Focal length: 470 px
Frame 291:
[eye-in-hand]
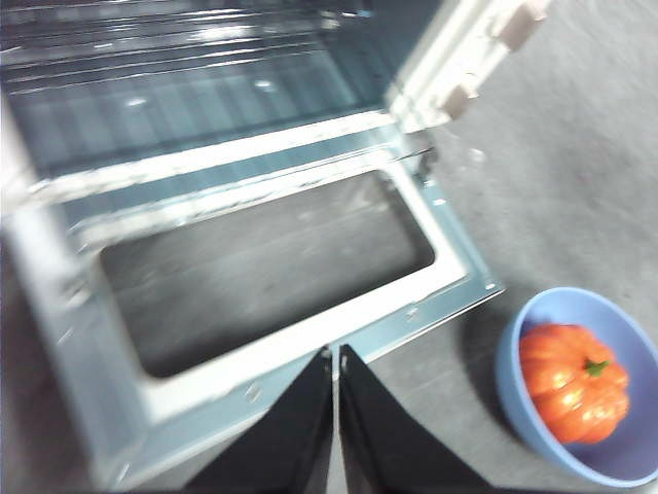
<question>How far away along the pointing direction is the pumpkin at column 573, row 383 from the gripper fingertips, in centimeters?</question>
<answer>about 16.0 centimeters</answer>
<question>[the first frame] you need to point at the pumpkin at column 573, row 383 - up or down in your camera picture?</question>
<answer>down</answer>
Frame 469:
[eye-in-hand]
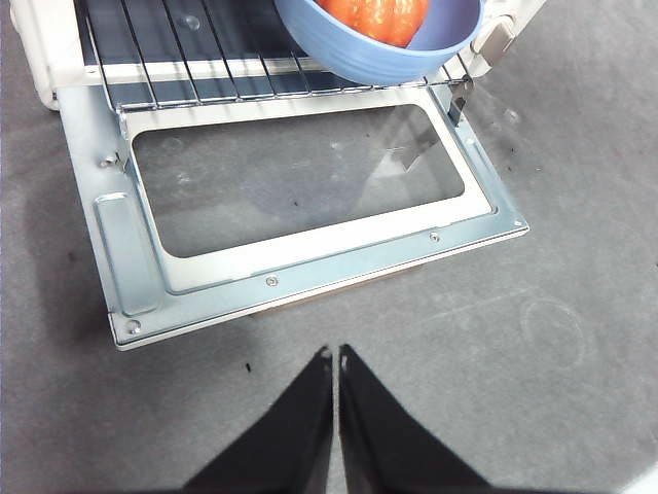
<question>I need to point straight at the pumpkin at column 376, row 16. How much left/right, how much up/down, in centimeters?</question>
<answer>2.1 centimeters to the right and 10.1 centimeters up</answer>
